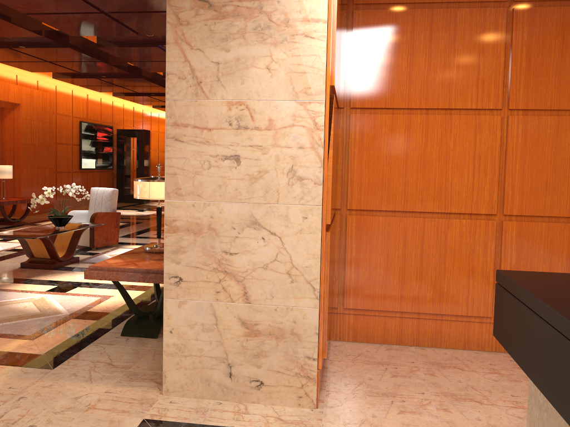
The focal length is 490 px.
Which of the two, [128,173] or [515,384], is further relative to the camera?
[128,173]

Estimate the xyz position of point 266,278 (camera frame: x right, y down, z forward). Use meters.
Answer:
(-0.11, 0.50, 2.89)

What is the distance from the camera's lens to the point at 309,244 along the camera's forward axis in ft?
9.33

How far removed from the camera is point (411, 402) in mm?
3002

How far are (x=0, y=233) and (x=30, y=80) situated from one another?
25.2 ft

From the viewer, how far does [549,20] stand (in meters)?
3.64

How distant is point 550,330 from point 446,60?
311cm

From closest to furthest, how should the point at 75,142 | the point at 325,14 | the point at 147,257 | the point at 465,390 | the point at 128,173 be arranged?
the point at 325,14, the point at 465,390, the point at 147,257, the point at 75,142, the point at 128,173

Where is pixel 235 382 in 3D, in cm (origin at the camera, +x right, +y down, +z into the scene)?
(-30, 113, 295)

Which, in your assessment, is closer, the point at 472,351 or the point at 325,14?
the point at 325,14

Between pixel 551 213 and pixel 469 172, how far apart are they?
674 millimetres

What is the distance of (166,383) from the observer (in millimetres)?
3008

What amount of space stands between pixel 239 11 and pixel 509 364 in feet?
10.2

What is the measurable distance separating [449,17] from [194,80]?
6.84 feet

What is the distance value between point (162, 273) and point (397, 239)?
184cm

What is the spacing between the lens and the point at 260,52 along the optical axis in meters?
2.82

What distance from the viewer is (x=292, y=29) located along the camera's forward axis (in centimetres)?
279

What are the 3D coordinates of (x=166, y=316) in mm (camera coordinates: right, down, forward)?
(-719, 741, 2984)

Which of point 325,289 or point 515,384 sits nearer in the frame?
point 325,289

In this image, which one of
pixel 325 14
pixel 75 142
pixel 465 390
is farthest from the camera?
pixel 75 142

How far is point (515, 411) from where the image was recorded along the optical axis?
9.61ft

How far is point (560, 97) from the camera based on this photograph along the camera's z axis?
3.66 metres

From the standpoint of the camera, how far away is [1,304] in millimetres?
4795
